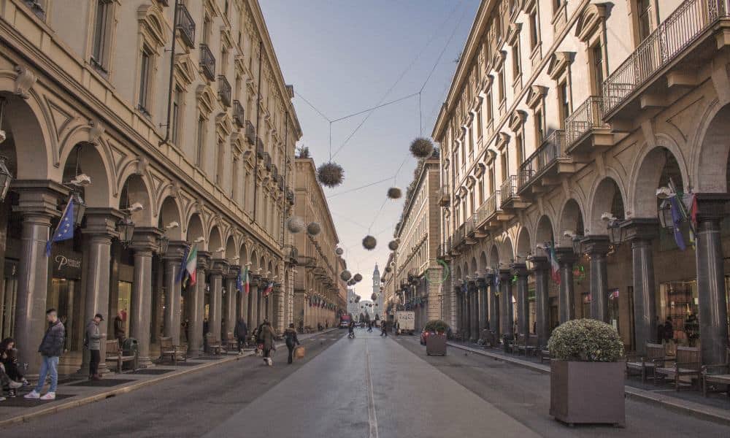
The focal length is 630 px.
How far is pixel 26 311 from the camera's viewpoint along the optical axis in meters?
13.4

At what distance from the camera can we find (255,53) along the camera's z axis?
40031 mm

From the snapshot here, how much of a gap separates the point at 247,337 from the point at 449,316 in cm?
2236

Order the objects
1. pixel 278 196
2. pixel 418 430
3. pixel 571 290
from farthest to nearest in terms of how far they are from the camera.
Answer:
1. pixel 278 196
2. pixel 571 290
3. pixel 418 430

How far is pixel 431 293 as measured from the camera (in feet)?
204

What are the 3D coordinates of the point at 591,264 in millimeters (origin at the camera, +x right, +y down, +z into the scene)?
(7706, 1551, 21312)

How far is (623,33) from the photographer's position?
18609 mm

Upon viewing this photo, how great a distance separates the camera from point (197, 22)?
26.3 metres

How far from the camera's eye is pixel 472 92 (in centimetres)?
4416

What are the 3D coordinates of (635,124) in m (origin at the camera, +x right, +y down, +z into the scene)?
(7.60, -2.66, 17.62)

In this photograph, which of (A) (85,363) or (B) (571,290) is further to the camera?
(B) (571,290)

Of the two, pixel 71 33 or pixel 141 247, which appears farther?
pixel 141 247

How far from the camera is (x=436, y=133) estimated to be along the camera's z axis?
197ft

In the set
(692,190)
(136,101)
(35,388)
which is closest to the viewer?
(35,388)

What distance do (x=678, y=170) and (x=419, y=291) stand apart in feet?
176

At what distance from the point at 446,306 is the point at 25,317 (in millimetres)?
45167

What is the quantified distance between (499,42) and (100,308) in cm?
2593

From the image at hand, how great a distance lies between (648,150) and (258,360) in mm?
17275

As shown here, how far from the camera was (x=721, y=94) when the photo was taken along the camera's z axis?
44.1 feet

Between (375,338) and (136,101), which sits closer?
(136,101)

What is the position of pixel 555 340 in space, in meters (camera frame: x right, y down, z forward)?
(3.05, 1.95, 10.06)

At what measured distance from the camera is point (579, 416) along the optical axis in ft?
31.1

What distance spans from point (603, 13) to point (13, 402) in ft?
62.7
